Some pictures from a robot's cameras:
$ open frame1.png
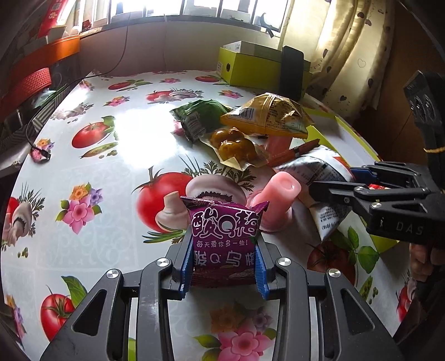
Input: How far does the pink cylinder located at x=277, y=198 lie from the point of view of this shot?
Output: approximately 12.4 cm
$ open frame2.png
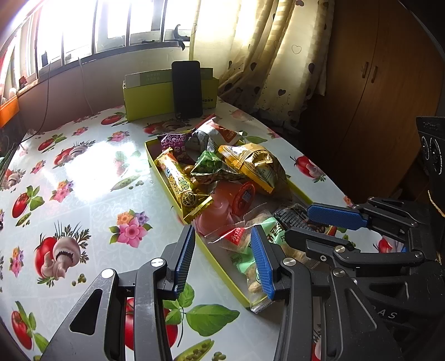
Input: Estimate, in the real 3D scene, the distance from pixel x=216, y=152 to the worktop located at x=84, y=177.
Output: approximately 24.4 cm
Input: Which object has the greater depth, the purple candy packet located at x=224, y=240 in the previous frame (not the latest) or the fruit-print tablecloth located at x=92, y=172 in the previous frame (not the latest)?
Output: the fruit-print tablecloth
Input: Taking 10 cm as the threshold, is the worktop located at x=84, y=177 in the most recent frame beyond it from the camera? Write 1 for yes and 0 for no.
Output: 1
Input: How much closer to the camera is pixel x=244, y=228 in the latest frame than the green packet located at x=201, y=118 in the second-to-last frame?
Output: 4.7 cm
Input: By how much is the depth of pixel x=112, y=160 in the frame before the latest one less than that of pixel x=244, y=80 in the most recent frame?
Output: 45.8 cm
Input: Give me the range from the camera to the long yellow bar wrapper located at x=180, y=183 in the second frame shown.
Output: approximately 18.8 cm
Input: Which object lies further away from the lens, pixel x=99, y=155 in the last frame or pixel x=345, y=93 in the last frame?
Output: pixel x=345, y=93 in the last frame
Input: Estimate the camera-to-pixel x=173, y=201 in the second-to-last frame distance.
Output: approximately 14.9 cm
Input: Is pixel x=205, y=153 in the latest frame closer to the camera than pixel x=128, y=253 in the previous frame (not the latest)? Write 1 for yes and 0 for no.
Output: 0
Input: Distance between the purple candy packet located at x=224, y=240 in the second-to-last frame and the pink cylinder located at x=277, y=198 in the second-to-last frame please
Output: approximately 5.5 cm
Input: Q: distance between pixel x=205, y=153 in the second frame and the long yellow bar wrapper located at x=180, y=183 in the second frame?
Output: approximately 4.9 cm
